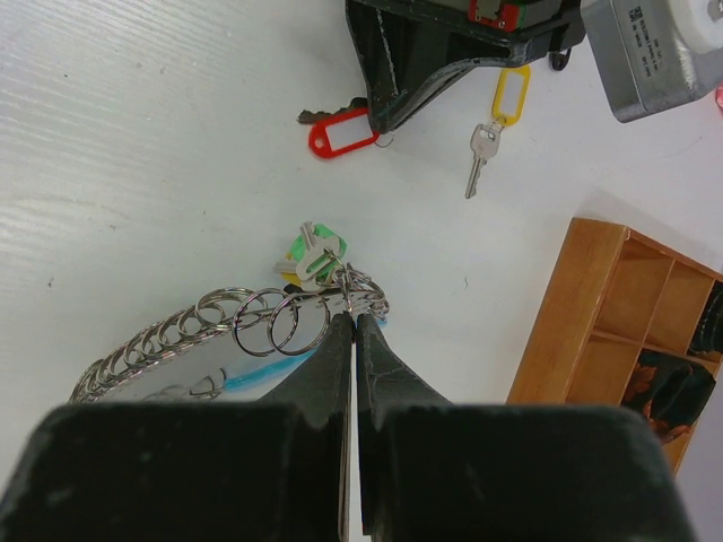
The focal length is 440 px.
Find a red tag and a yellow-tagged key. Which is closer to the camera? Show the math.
Red tag: pixel (340, 134), depth: about 26.6 cm
Yellow-tagged key: pixel (513, 84), depth: about 31.4 cm
Compare the depths: 26.6 < 31.4
Closer: red tag
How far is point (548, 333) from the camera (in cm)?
37.6
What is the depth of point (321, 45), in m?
0.248
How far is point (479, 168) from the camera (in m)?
0.321
